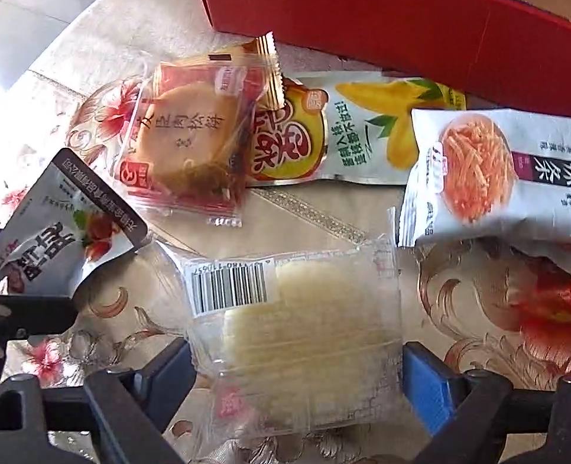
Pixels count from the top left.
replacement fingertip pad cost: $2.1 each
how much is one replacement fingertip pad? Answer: $2.1
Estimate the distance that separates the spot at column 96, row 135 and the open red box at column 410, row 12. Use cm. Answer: 18.7
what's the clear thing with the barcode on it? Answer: It's a clear plastic packet with a pale, round food item inside.
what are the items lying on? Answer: a floral-patterned tablecloth
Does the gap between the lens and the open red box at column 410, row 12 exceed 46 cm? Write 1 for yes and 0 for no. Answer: 0
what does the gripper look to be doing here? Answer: picking up a packaged snack
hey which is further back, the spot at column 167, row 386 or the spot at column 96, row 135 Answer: spot at column 96, row 135
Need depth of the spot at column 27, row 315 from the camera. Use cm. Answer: 15.1
